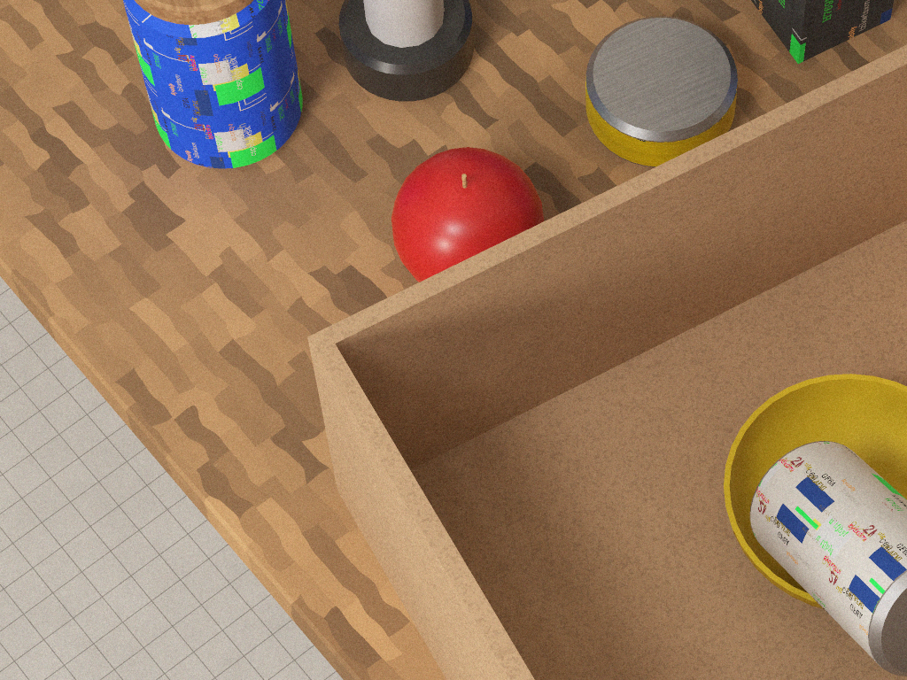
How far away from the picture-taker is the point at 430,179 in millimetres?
1386

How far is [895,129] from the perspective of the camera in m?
1.344

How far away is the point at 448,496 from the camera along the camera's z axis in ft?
4.504

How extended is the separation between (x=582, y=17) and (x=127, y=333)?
1.073ft

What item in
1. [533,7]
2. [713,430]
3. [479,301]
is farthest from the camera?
[533,7]

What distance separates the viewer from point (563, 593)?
4.407 feet

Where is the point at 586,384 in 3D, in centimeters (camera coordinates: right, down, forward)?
(7.2, 2.4, 140.1)

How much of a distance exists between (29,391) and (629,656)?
1271 mm

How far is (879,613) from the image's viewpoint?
1201mm

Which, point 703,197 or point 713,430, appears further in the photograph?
point 713,430

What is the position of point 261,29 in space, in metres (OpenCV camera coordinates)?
(-0.102, -0.165, 1.382)

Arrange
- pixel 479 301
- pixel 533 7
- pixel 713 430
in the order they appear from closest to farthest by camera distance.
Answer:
pixel 479 301, pixel 713 430, pixel 533 7

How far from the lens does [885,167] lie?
1.374 metres

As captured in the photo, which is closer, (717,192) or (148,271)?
(717,192)

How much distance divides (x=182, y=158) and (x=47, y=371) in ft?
3.445

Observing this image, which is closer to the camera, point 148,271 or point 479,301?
point 479,301

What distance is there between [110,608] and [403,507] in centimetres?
122.6

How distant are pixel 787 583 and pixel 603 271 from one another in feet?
0.604

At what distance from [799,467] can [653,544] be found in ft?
0.357

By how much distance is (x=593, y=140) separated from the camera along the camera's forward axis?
1.479 metres

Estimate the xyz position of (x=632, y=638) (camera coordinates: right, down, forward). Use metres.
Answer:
(0.092, 0.153, 1.330)

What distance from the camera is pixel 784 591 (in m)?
1.301

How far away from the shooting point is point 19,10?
1.541m
